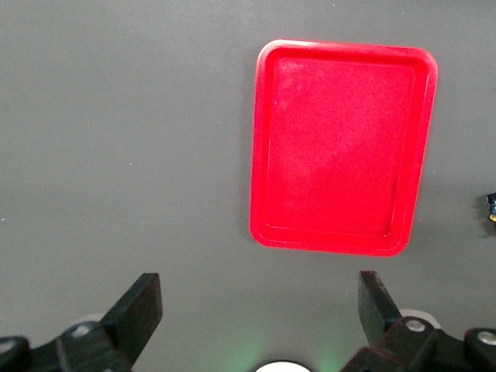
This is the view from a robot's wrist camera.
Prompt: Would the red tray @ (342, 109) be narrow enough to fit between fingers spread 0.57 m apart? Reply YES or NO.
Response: YES.

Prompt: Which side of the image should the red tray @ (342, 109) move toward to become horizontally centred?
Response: Left.

